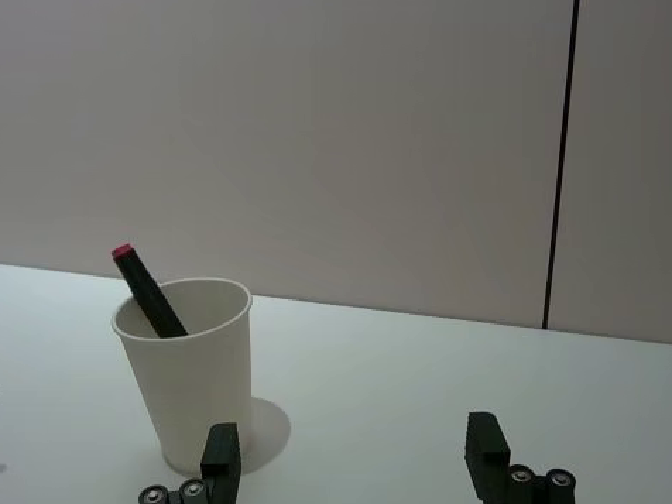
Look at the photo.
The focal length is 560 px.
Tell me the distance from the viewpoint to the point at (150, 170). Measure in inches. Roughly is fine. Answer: about 24 inches
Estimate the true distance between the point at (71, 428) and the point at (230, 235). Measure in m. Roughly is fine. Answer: about 0.26 meters
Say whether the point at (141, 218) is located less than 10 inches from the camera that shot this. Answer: no
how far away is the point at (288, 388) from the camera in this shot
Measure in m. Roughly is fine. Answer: about 0.46 meters
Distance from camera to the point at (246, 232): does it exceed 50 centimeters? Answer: yes
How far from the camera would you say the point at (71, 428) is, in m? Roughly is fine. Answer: about 0.43 meters
